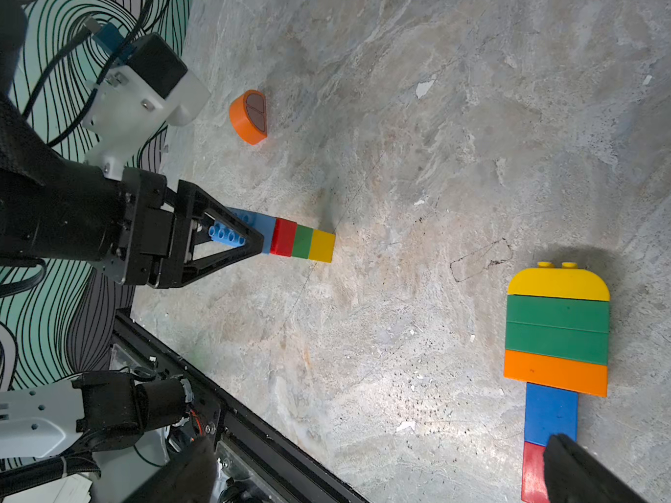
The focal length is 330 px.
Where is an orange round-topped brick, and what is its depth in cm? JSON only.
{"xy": [248, 116], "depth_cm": 45.3}
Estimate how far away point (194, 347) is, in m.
0.524
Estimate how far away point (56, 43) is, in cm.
54.5
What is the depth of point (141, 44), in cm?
20.7
